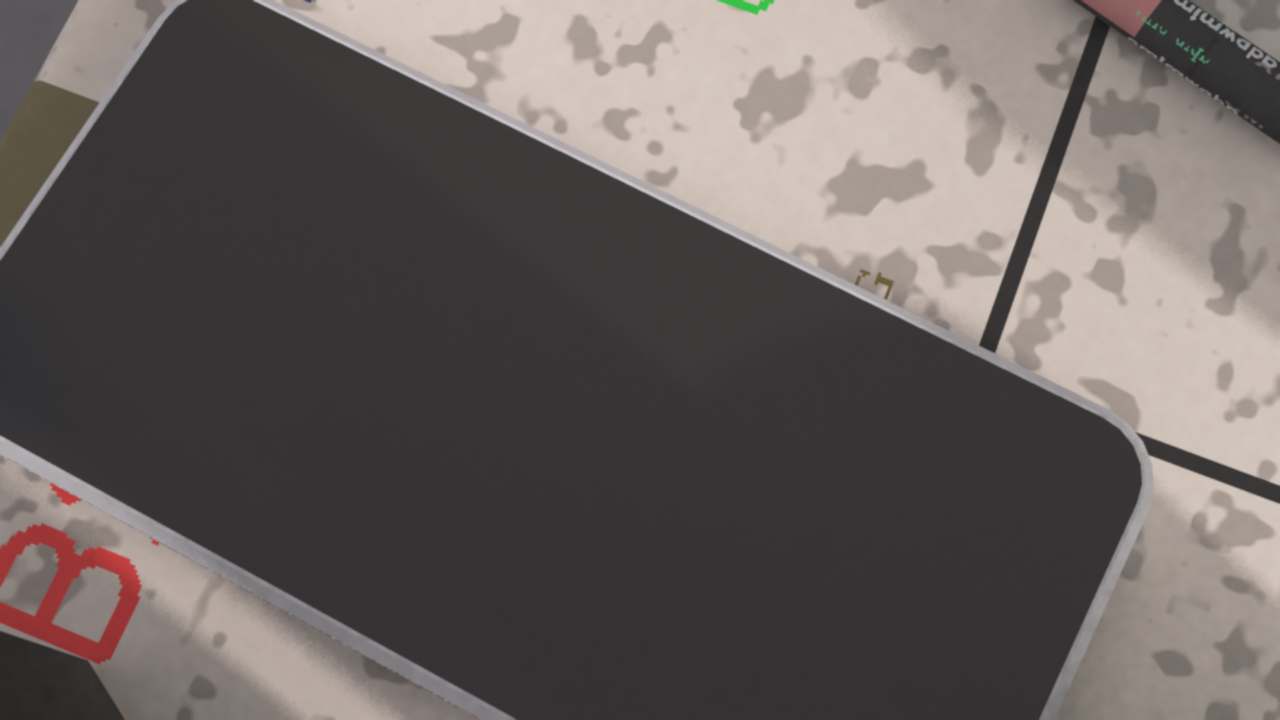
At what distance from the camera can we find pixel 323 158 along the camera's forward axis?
0.733 feet

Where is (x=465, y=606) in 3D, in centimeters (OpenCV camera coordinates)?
(-2.2, 3.1, 20.6)

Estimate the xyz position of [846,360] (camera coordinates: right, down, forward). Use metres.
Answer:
(0.027, 0.000, 0.215)

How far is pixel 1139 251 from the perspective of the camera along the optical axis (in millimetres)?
228

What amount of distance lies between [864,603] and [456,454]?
5.6 centimetres

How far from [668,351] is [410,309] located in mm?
35

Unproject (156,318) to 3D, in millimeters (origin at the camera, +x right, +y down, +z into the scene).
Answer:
(-64, -6, 217)

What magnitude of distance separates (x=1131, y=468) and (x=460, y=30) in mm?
113

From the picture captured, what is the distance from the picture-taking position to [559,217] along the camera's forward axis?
221mm

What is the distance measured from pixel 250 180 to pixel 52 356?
0.115ft

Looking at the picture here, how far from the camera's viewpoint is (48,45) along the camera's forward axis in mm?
1229

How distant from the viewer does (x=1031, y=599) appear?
20.5cm

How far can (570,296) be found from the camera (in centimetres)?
21.8

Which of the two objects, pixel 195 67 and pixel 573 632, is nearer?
pixel 573 632

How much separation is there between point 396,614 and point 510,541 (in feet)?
0.056

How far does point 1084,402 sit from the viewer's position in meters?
0.214

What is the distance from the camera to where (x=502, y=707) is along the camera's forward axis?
0.202 metres

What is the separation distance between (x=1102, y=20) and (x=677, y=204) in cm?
6.9

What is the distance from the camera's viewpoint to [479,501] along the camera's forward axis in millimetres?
210
